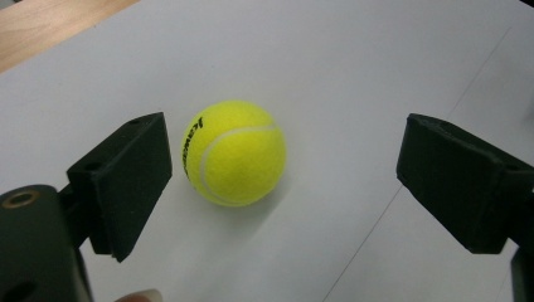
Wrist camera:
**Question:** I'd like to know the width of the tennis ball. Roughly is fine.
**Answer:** Approximately 60 millimeters

